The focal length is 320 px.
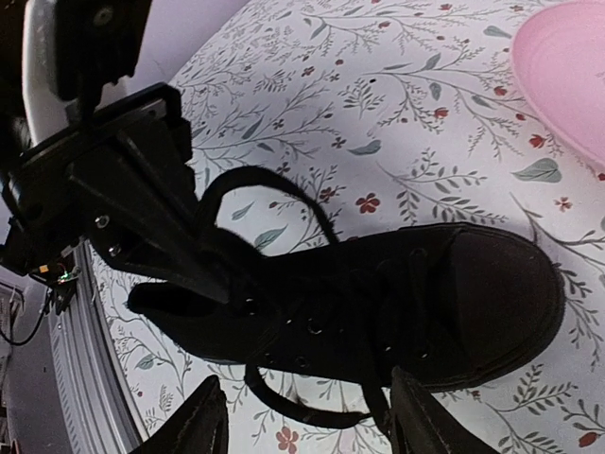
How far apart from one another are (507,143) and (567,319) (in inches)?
4.75

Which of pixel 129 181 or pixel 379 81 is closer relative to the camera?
pixel 129 181

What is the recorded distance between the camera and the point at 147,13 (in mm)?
83

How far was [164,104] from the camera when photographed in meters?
0.146

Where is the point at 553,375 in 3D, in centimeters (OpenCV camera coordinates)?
(12.8, 7.7, 11.8)

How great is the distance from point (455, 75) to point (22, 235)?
0.306 metres

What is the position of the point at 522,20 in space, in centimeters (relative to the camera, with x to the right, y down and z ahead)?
(21.0, -19.7, 21.6)

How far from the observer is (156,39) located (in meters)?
0.581

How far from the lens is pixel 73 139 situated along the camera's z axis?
0.108 m

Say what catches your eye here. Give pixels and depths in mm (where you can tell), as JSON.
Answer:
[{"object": "loose lace", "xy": [302, 410]}, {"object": "shoe", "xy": [425, 303], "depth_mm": 136}]

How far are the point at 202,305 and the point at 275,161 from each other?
15.6 cm

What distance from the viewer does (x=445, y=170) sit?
0.662ft

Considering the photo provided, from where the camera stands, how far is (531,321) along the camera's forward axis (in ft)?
0.360

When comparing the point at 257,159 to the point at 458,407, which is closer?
the point at 458,407

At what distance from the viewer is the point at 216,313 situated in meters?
0.172

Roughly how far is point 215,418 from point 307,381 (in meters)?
0.115

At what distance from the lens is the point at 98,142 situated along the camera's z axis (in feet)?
0.361

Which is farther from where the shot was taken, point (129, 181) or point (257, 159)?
point (257, 159)
